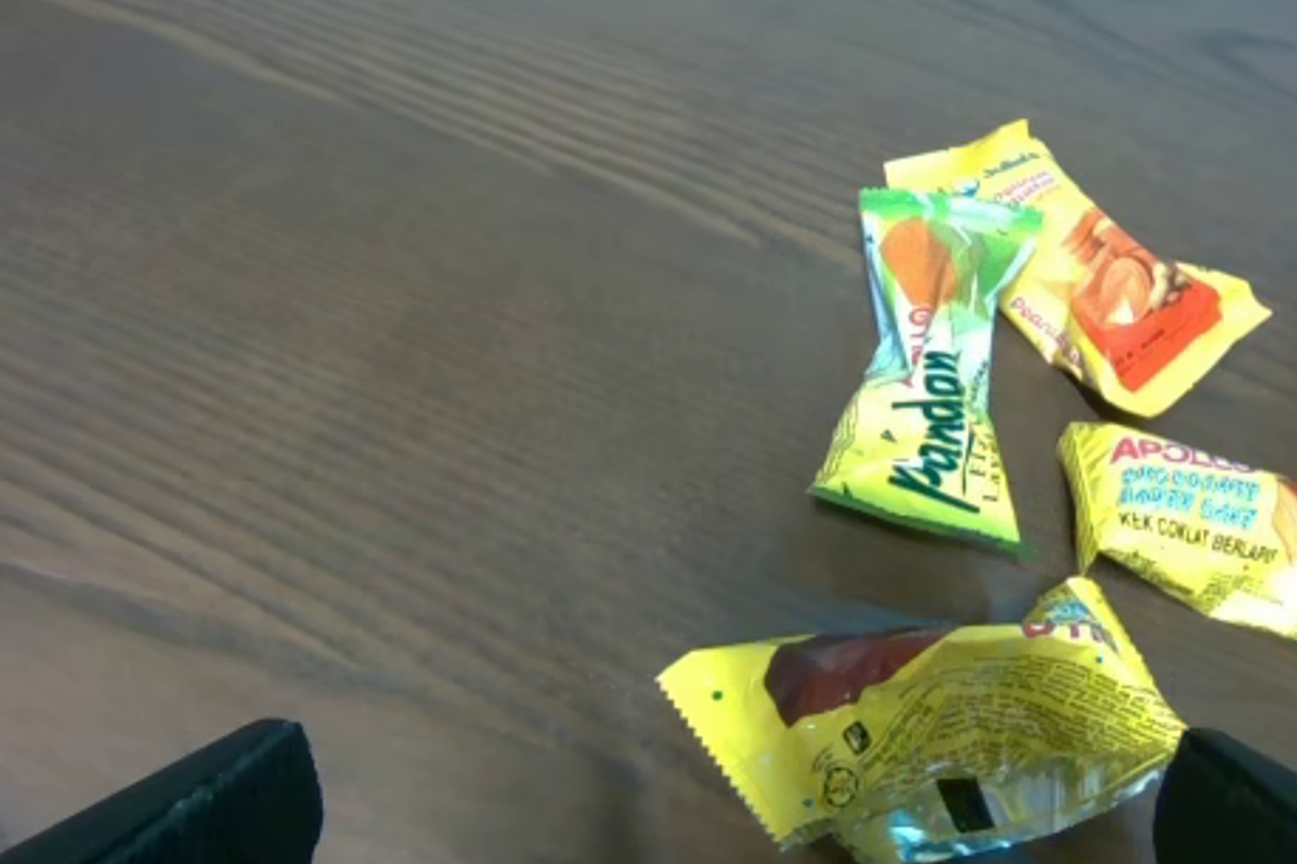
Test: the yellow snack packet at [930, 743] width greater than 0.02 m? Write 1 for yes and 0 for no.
1

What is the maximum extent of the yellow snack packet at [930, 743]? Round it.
The overall length of the yellow snack packet at [930, 743] works out to 0.09 m.

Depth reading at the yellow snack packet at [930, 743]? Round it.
The camera sees the yellow snack packet at [930, 743] at a depth of 0.18 m.

